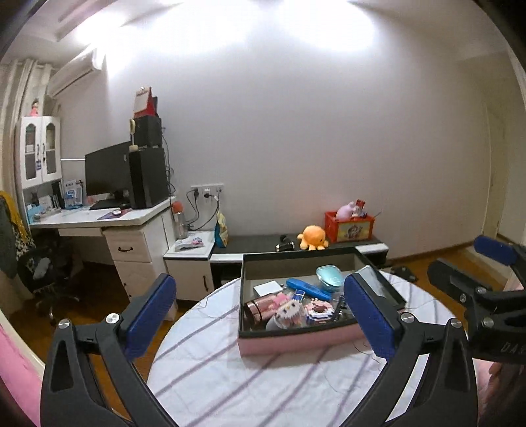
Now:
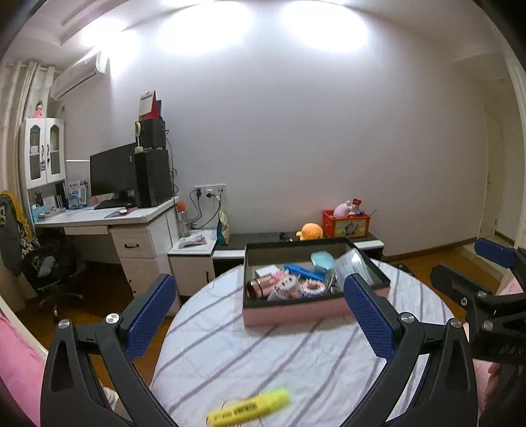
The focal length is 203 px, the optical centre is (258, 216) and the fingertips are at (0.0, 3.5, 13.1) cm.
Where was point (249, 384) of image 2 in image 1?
[246, 424]
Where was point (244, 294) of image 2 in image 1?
[240, 318]
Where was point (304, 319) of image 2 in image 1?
[309, 347]
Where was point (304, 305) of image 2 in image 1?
[309, 335]
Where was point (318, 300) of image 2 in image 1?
[325, 329]
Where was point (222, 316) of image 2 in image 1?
[215, 341]
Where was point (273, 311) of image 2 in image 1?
[273, 341]
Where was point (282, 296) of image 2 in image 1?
[283, 325]
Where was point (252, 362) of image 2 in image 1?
[249, 399]
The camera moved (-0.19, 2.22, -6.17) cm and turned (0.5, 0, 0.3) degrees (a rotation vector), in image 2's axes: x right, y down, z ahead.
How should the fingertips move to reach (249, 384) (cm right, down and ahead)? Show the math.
Same point in image 1: (246, 424)
Lens distortion: too large to triangulate
Estimated depth ≈ 19.9 cm
Right of the camera ≈ -1.1 cm
Down from the camera ≈ 22.3 cm
Offset = (right, down, depth) - fingertips = (-1.1, 22.3, 19.9) - (0.0, 3.5, 13.1) = (-1.1, 18.8, 6.8) cm
Between the fingers? no
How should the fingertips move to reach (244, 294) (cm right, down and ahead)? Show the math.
Same point in image 1: (240, 318)
Lens distortion: too large to triangulate
Estimated depth ≈ 32.1 cm
Right of the camera ≈ -2.3 cm
Down from the camera ≈ 13.1 cm
Offset = (right, down, depth) - fingertips = (-2.3, 13.1, 32.1) - (0.0, 3.5, 13.1) = (-2.3, 9.6, 19.0) cm
Between the fingers? no
